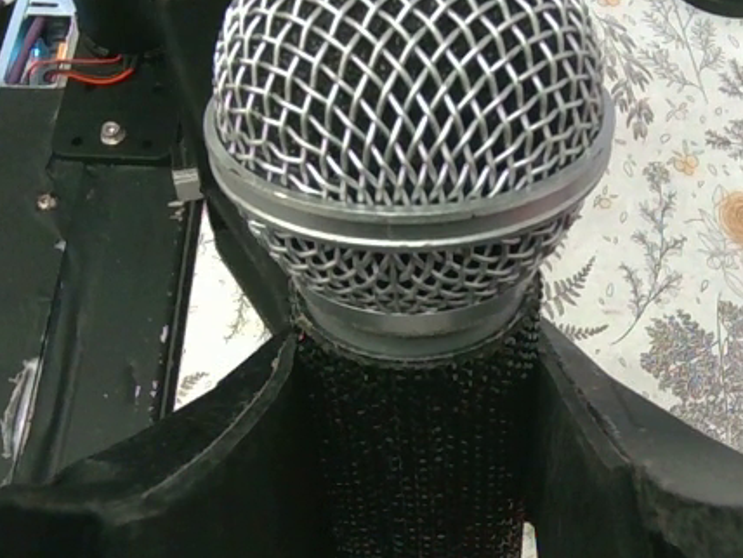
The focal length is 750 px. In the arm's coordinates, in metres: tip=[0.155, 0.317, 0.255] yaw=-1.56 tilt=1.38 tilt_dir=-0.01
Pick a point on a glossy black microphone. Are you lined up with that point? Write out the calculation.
Glossy black microphone: pixel (412, 110)
Spot straight below the gripper: (423, 332)
Error right in the picture ≈ -0.008 m
Error up in the picture ≈ -0.007 m, after correcting for the viewing angle (in raw pixels, the point is above the landing spot)
Picture right, in the arm's axes = (cos(yaw), sin(yaw)) = (cos(-1.56), sin(-1.56)) = (0.011, -1.000)
Picture up, in the arm's axes = (-sin(yaw), cos(yaw)) = (1.000, 0.011)
Move = error right × picture right + error up × picture up = -0.008 × (0.011, -1.000) + (-0.007) × (1.000, 0.011) = (-0.007, 0.008) m
Target = tip + move = (0.155, 0.317) + (-0.007, 0.008) = (0.148, 0.325) m
Length of the move = √((-0.007)² + 0.008²) = 0.011 m
Lined up (within 0.02 m)? 0.011 < 0.02, so yes
